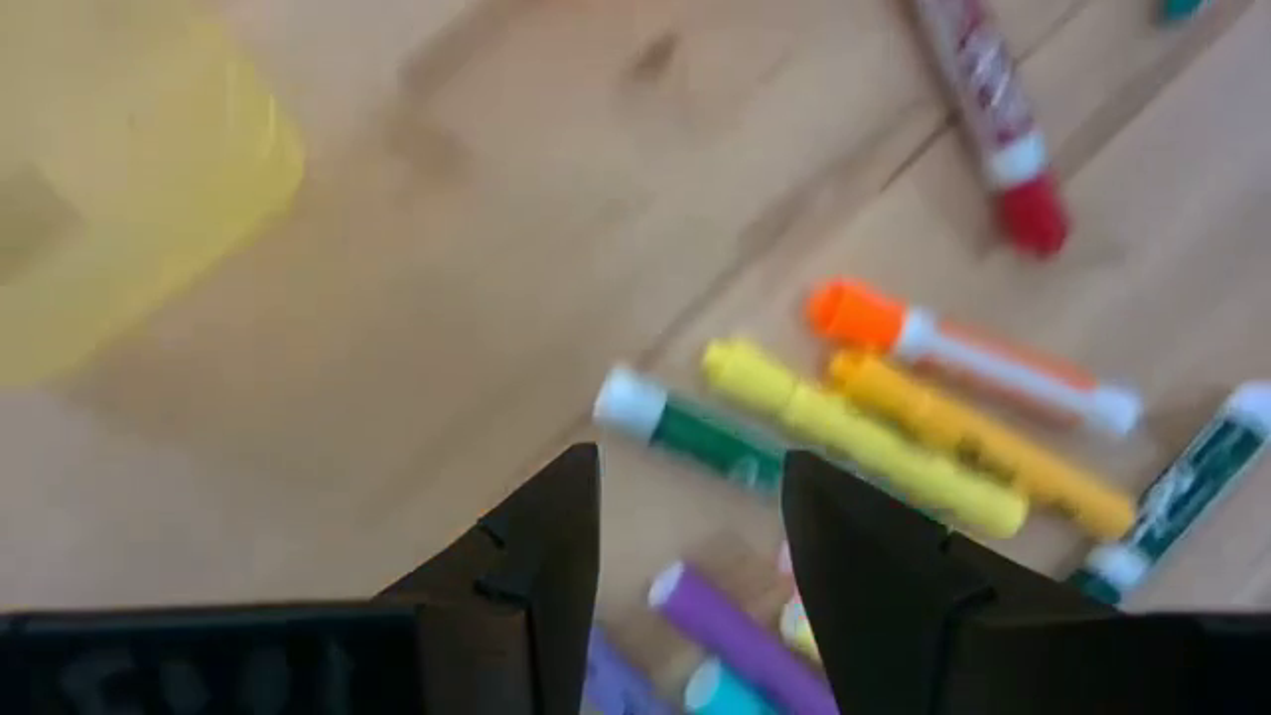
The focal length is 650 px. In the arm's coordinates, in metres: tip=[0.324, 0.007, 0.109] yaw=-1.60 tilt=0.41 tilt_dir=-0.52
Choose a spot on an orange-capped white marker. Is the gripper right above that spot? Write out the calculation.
Orange-capped white marker: at (862, 318)
Going straight down, the gripper lands at: (615, 430)
Error right in the picture ≈ 0.081 m
Error up in the picture ≈ 0.034 m
Picture right, in the arm's axes = (cos(yaw), sin(yaw)) = (cos(-1.60), sin(-1.60)) = (-0.029, -1.000)
Picture up, in the arm's axes = (-sin(yaw), cos(yaw)) = (1.000, -0.029)
Move = error right × picture right + error up × picture up = 0.081 × (-0.029, -1.000) + 0.034 × (1.000, -0.029) = (0.032, -0.082) m
Target = tip + move = (0.324, 0.007) + (0.032, -0.082) = (0.356, -0.075) m
Length of the move = √(0.032² + (-0.082)²) = 0.088 m
Lined up (within 0.02 m)? 0.088 ≥ 0.02, so no
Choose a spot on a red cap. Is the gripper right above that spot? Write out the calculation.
Red cap: at (1029, 211)
Going straight down, the gripper lands at: (615, 430)
Error right in the picture ≈ 0.141 m
Error up in the picture ≈ 0.071 m
Picture right, in the arm's axes = (cos(yaw), sin(yaw)) = (cos(-1.60), sin(-1.60)) = (-0.029, -1.000)
Picture up, in the arm's axes = (-sin(yaw), cos(yaw)) = (1.000, -0.029)
Move = error right × picture right + error up × picture up = 0.141 × (-0.029, -1.000) + 0.071 × (1.000, -0.029) = (0.067, -0.143) m
Target = tip + move = (0.324, 0.007) + (0.067, -0.143) = (0.391, -0.136) m
Length of the move = √(0.067² + (-0.143)²) = 0.158 m
Lined up (within 0.02 m)? 0.158 ≥ 0.02, so no
